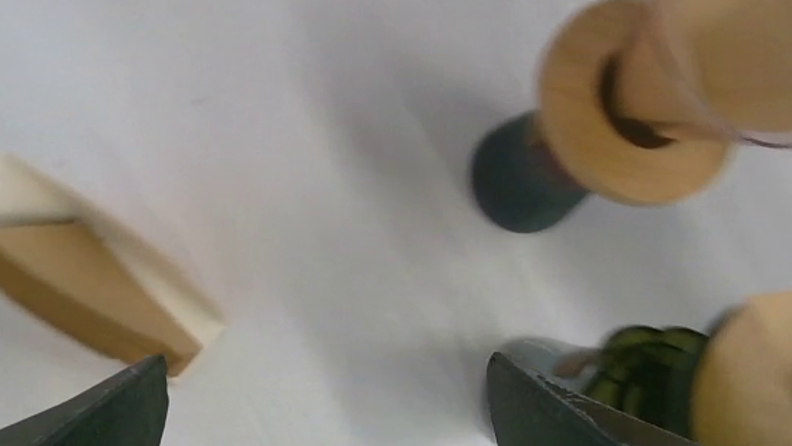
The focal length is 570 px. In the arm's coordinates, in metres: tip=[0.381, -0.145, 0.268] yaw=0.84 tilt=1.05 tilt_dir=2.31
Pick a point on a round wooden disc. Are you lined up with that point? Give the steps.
Round wooden disc: pixel (626, 173)
Where the gripper would land if it went straight down: (269, 385)
Error right in the picture ≈ 0.184 m
Error up in the picture ≈ 0.111 m
Picture right, in the arm's axes = (cos(yaw), sin(yaw)) = (cos(0.84), sin(0.84)) = (0.667, 0.745)
Picture up, in the arm's axes = (-sin(yaw), cos(yaw)) = (-0.745, 0.667)
Move = error right * picture right + error up * picture up = 0.184 * (0.667, 0.745) + 0.111 * (-0.745, 0.667) = (0.040, 0.211) m
New position = tip + move = (0.381, -0.145) + (0.040, 0.211) = (0.421, 0.066) m
Distance to move = sqrt(0.040^2 + 0.211^2) = 0.215 m
Lined up (within 0.02 m)? 0.215 >= 0.02, so no
